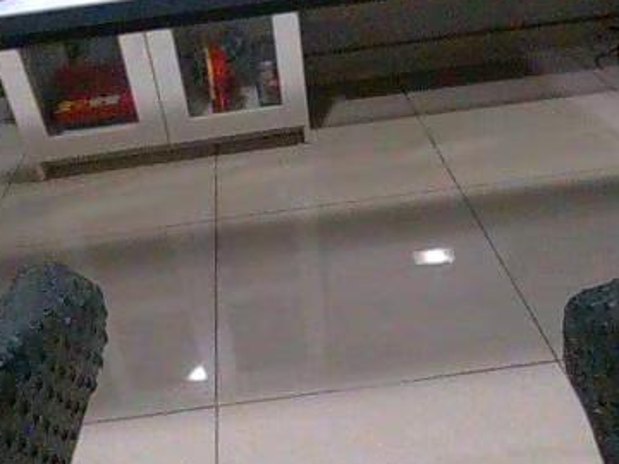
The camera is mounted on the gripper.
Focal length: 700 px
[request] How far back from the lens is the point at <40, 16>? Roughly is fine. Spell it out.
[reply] fifty-four centimetres
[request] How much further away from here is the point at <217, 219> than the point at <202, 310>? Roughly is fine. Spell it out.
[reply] twenty-three centimetres
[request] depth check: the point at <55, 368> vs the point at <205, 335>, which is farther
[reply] the point at <205, 335>
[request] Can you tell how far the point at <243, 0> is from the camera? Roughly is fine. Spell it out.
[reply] fifty-four centimetres
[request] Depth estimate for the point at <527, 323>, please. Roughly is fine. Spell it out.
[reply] one hundred eighteen centimetres
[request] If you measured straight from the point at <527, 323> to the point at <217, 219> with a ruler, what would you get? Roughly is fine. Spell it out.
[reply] sixty-eight centimetres
